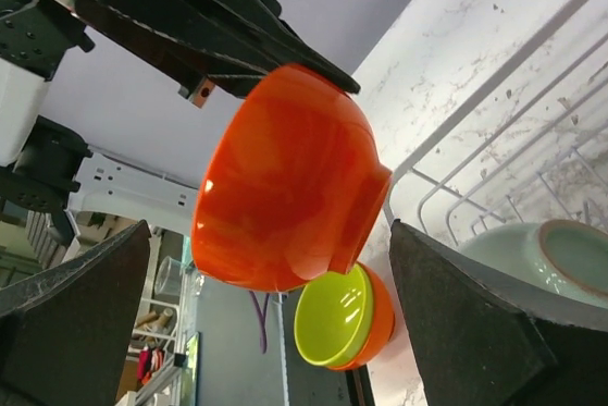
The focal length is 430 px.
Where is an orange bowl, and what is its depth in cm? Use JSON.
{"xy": [294, 187], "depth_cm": 15.6}
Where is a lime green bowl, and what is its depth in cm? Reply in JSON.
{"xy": [333, 323], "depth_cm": 45.6}
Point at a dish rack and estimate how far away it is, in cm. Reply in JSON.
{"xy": [543, 163], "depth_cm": 36.5}
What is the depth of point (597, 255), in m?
0.222
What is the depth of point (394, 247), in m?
0.146
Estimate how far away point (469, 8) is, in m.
0.522
